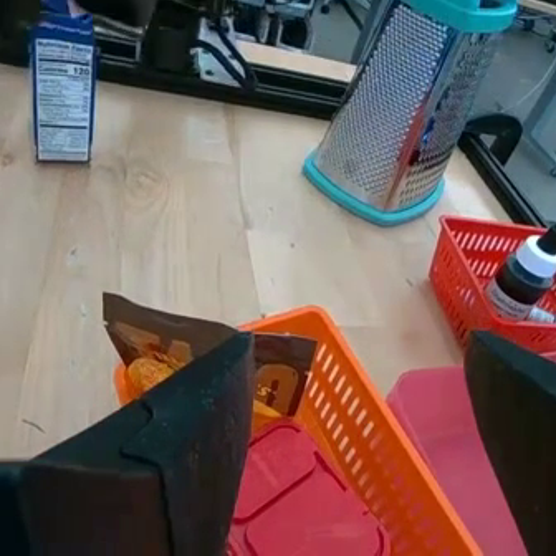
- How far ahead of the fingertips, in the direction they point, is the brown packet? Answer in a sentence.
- The fingertips would draw even with the brown packet after a forward move of 0.08 m.
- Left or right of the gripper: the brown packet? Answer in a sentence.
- With respect to the fingers, the brown packet is located on the left.
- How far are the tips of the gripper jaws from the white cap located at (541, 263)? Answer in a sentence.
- From the fingertips, the distance to the white cap located at (541, 263) comes to 0.28 m.
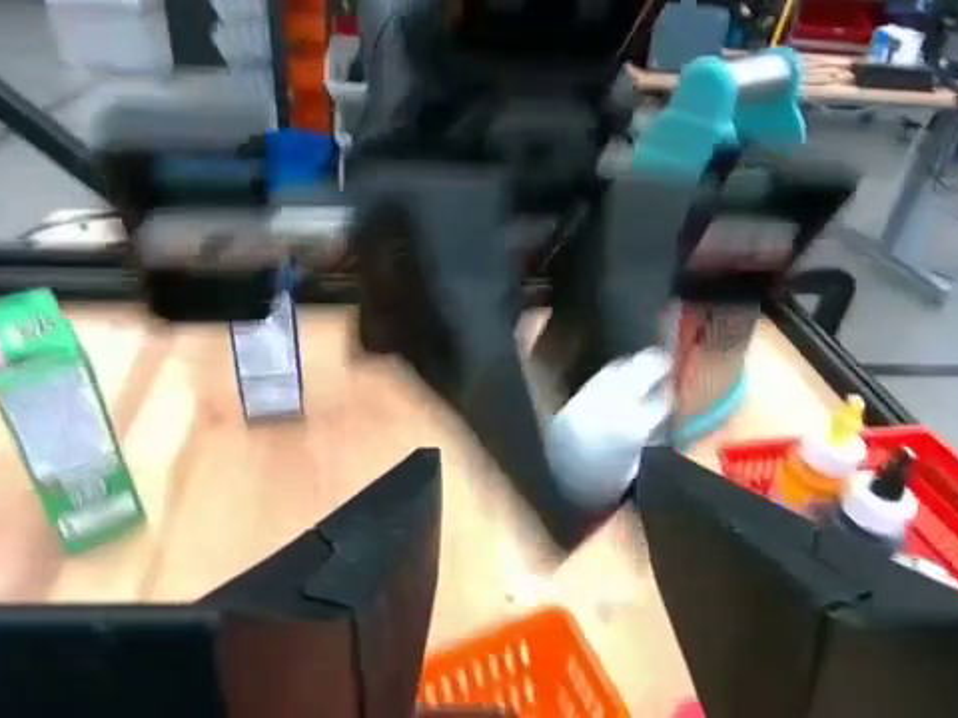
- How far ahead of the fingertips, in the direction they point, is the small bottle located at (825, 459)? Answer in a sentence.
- The fingertips would draw even with the small bottle located at (825, 459) after a forward move of 0.19 m.
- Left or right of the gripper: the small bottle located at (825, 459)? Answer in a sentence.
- With respect to the fingers, the small bottle located at (825, 459) is located on the right.
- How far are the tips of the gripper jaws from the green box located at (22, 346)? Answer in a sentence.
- From the fingertips, the distance to the green box comes to 0.29 m.
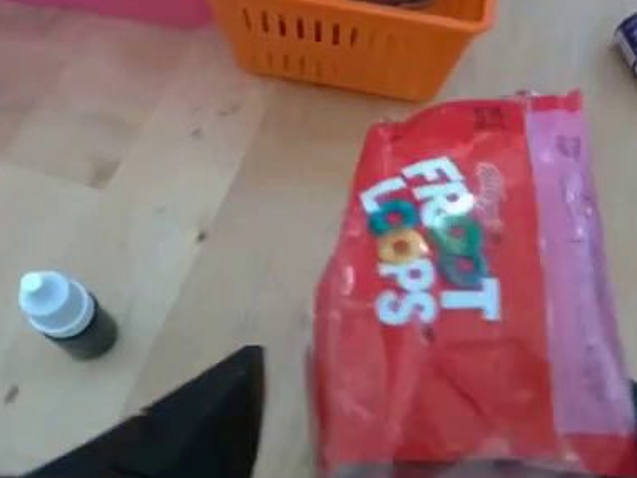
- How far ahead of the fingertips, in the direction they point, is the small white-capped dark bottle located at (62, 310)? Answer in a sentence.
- The fingertips would draw even with the small white-capped dark bottle located at (62, 310) after a forward move of 0.05 m.
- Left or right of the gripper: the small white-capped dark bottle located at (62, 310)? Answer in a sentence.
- With respect to the fingers, the small white-capped dark bottle located at (62, 310) is located on the left.
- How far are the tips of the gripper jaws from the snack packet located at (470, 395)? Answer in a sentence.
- From the fingertips, the distance to the snack packet located at (470, 395) comes to 0.04 m.
